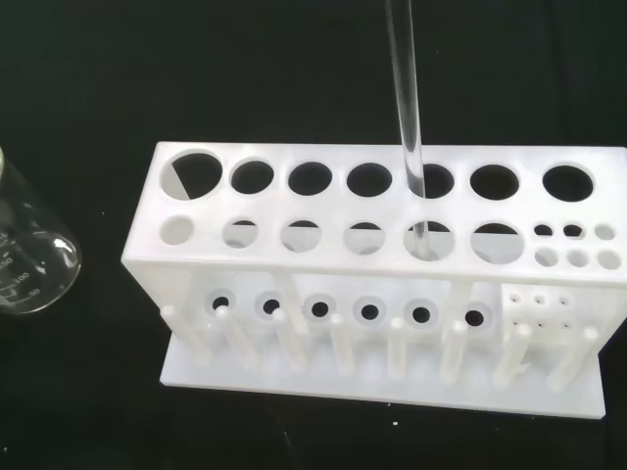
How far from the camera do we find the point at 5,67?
487mm

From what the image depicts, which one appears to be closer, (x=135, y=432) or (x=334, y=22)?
(x=135, y=432)

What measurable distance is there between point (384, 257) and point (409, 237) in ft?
0.160

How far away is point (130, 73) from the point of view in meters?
0.468

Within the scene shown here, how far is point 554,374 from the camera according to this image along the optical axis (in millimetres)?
292

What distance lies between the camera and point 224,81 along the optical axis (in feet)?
1.488

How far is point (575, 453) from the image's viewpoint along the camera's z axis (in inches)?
11.55

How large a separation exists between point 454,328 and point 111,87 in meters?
0.335

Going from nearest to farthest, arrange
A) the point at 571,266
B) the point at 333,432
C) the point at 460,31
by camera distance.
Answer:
the point at 571,266, the point at 333,432, the point at 460,31

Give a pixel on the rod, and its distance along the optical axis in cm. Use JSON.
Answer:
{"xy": [409, 118], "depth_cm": 23.2}

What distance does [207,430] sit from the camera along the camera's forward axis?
0.318 meters

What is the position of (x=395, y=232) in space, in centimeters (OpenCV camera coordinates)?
(3.5, -0.1, 26.4)

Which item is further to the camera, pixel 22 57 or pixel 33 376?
pixel 22 57

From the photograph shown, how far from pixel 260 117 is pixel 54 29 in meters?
0.212

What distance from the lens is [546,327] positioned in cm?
31.0

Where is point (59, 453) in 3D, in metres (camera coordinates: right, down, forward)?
(-0.136, 0.116, 0.319)

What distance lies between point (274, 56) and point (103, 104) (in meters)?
0.135

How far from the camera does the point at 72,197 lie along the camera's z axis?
410mm
